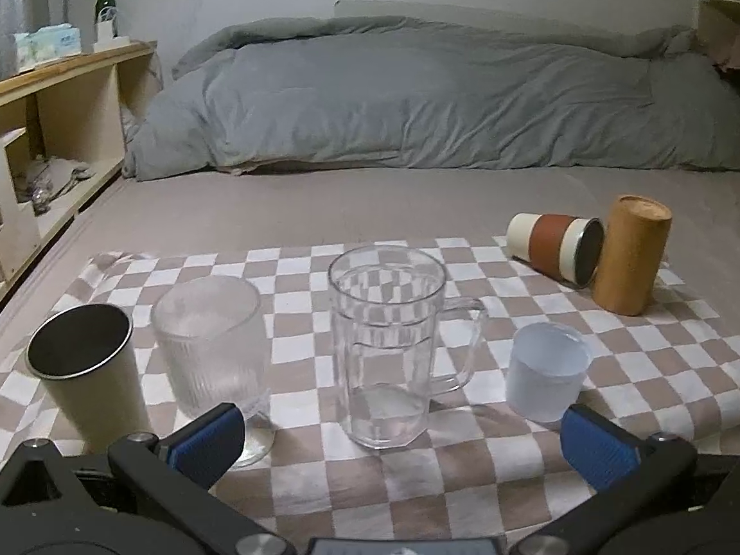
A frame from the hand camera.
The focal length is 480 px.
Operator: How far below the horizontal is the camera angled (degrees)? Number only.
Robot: 32
